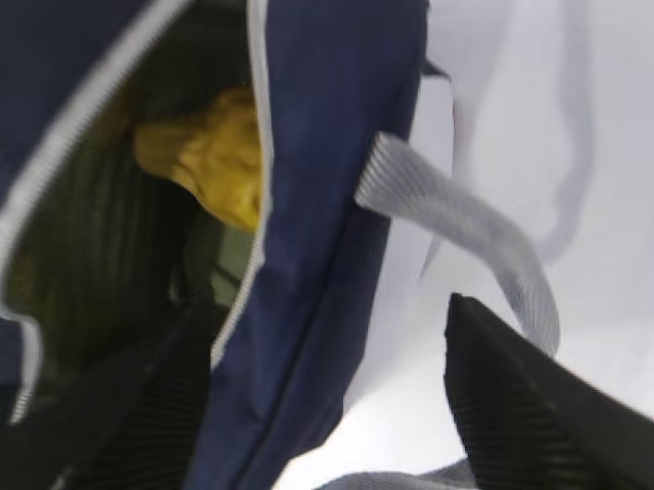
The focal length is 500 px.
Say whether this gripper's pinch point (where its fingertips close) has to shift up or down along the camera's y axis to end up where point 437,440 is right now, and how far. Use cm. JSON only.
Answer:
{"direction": "down", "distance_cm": 10.5}

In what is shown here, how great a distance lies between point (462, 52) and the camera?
30.4cm

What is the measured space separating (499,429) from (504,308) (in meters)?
0.211

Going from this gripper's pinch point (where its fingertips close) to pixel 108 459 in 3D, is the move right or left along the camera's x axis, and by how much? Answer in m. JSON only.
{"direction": "left", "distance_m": 0.029}

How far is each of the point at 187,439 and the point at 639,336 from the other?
9.61 inches

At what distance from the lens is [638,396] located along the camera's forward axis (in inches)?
10.21

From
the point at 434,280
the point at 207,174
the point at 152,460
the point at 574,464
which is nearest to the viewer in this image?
the point at 574,464

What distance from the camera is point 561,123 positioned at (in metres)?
0.278

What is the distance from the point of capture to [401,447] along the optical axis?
0.319 meters

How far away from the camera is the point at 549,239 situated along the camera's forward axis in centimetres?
28.0

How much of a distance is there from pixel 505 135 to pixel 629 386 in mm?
149

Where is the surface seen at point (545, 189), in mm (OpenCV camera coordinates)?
(120, -21, 281)

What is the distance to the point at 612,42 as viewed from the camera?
267 millimetres

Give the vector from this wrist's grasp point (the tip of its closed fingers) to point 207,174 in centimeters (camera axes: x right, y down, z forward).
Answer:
(-5.8, -5.1, 12.4)

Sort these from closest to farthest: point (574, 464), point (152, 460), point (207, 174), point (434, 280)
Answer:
point (574, 464) < point (152, 460) < point (207, 174) < point (434, 280)

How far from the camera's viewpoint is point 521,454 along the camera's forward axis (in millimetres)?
80

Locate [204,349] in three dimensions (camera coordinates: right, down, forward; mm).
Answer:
(-28, 28, 115)

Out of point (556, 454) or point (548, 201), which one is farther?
point (548, 201)

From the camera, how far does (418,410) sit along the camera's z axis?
1.030 feet

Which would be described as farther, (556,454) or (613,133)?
(613,133)

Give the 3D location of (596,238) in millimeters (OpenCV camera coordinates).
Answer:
(142, 6, 269)

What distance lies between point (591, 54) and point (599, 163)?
5.9 centimetres

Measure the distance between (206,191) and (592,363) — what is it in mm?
221

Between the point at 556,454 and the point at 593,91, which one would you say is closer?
the point at 556,454

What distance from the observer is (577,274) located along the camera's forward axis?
27.3cm

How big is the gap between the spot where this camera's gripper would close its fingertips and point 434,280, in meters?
0.198

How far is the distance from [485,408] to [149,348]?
0.064 m
